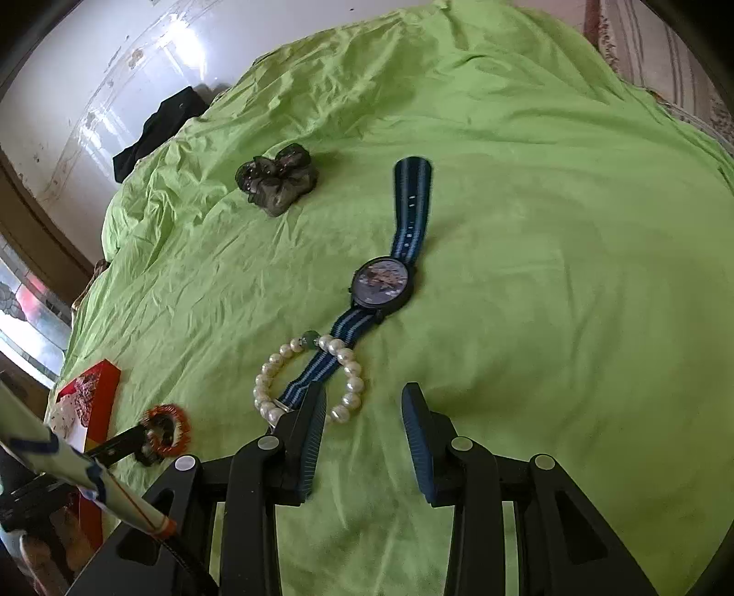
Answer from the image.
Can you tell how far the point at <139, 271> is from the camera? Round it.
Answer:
16 inches
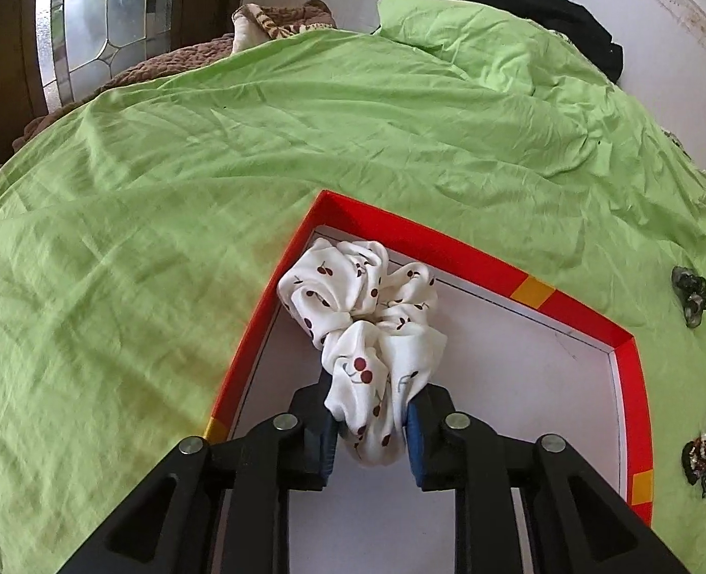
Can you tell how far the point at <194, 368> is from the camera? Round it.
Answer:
5 inches
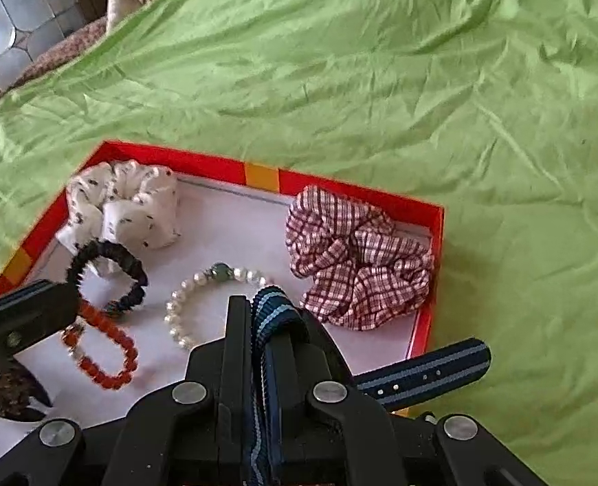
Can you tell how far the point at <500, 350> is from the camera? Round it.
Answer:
9 inches
